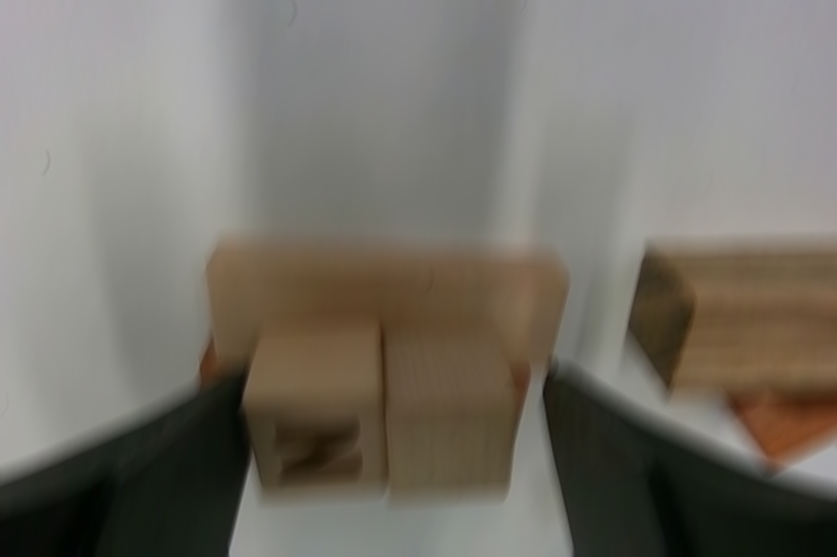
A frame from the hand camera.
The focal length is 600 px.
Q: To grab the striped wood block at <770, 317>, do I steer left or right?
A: Right
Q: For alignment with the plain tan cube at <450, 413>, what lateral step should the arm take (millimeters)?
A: Right 12mm
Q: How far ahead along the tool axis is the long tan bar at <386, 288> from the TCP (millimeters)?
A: 16mm
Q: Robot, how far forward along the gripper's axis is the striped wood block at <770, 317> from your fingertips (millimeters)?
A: 7mm
